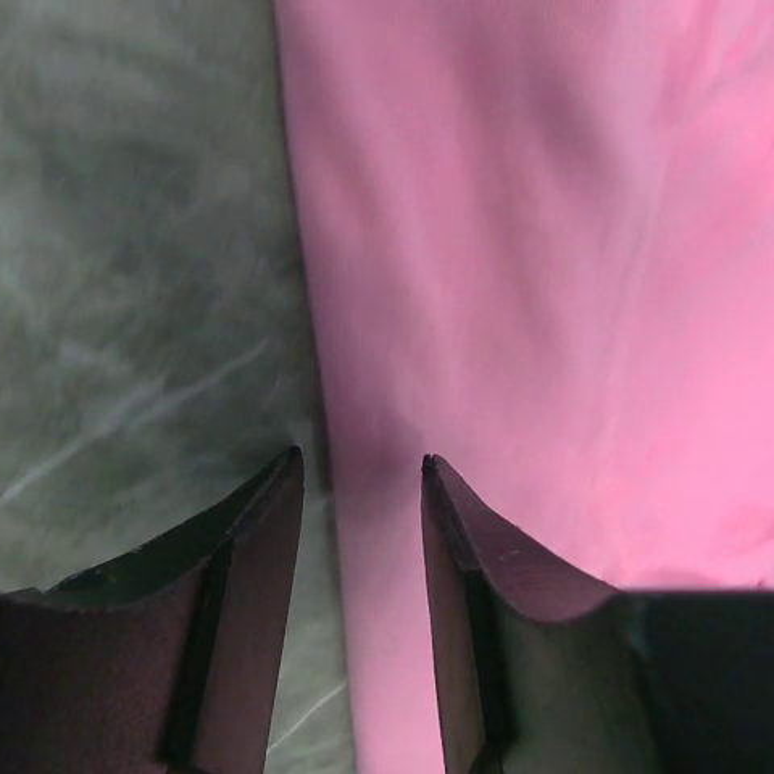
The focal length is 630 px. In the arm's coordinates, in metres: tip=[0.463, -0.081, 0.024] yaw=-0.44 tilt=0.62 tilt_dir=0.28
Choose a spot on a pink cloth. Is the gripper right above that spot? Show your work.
Pink cloth: at (603, 226)
Where the gripper would land: (346, 449)
Gap right in the picture: about 0.064 m
Gap up in the picture: about 0.050 m
Picture right, in the arm's axes = (cos(yaw), sin(yaw)) = (cos(-0.44), sin(-0.44)) = (0.905, -0.426)
Picture up, in the arm's axes = (-sin(yaw), cos(yaw)) = (0.426, 0.905)
Move = gap right * picture right + gap up * picture up = 0.064 * (0.905, -0.426) + 0.050 * (0.426, 0.905) = (0.079, 0.018) m
Goal = tip + move = (0.463, -0.081) + (0.079, 0.018) = (0.542, -0.063) m
Length of the move = sqrt(0.079^2 + 0.018^2) = 0.081 m
Lined up (within 0.02 m)? 0.081 >= 0.02, so no
